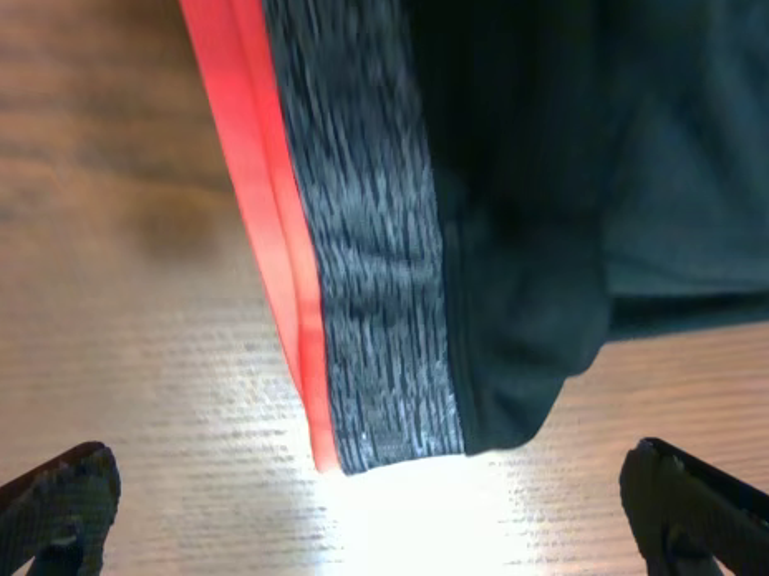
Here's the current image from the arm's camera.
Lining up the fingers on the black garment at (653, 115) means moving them 3.4 inches right and 1.8 inches up.
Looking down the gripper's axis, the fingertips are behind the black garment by 3.9 inches.
